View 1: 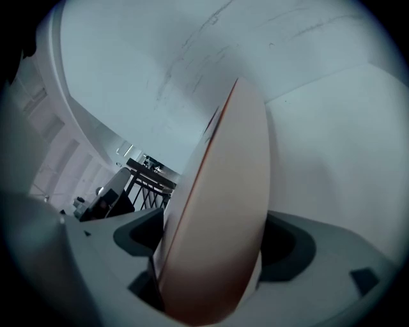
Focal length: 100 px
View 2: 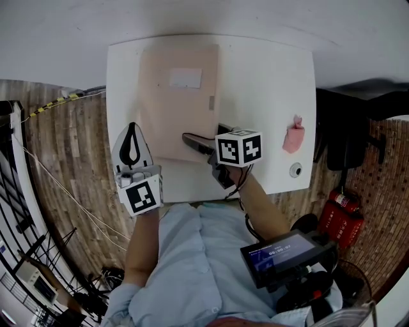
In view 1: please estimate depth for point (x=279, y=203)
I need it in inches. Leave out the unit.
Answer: 5.1
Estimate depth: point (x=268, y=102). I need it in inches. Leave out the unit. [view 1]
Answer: 10.0
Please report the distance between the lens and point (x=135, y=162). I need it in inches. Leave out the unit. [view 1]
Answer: 69.1
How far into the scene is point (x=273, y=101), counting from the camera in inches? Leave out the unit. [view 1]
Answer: 9.3
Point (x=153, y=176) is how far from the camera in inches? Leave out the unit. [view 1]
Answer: 79.3
